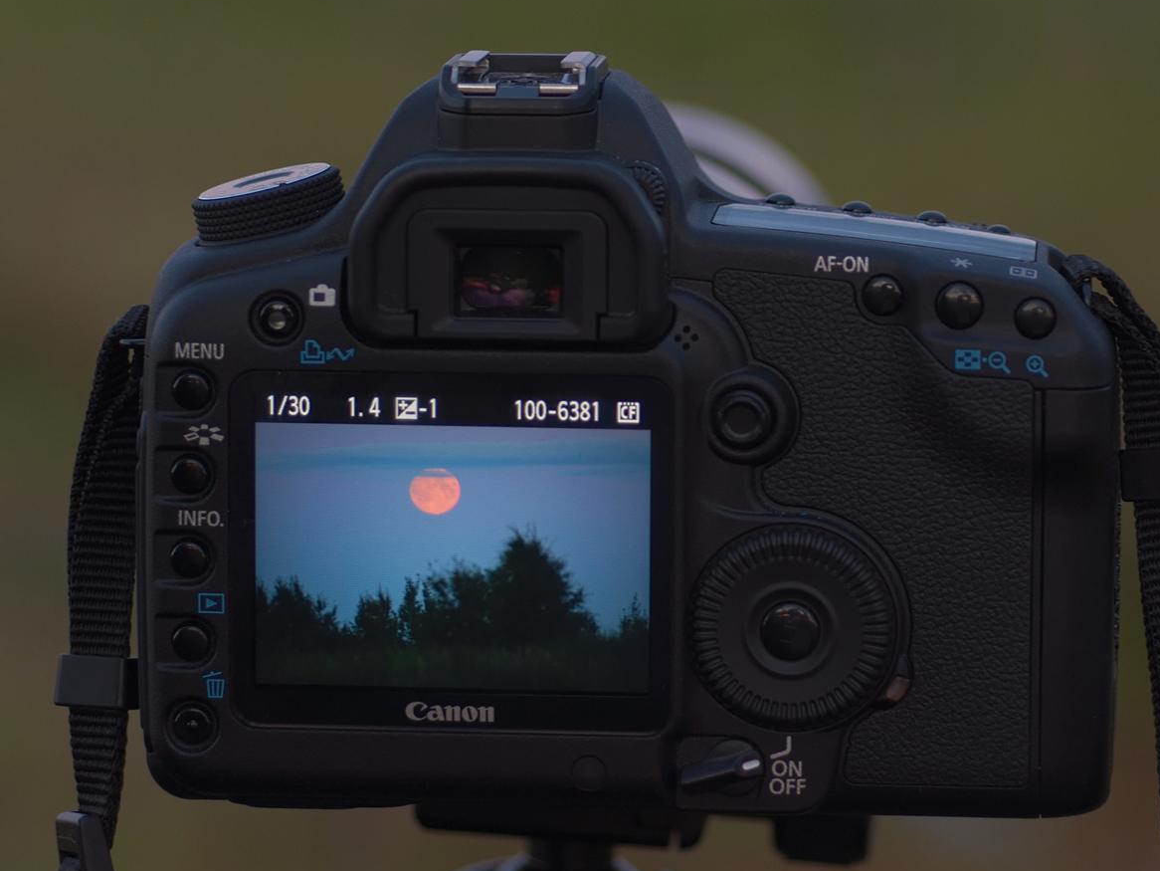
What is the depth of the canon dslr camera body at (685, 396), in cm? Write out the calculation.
Opposite edges: (143, 445), (1117, 445)
Real size ≈ 14.8 cm
Size in pixels = 1117 − 143 = 974 px
Focal length ≈ 6120 px
Depth = focal length × real size / size in pixels = 6120 × 14.8 / 974 = 93.0 cm
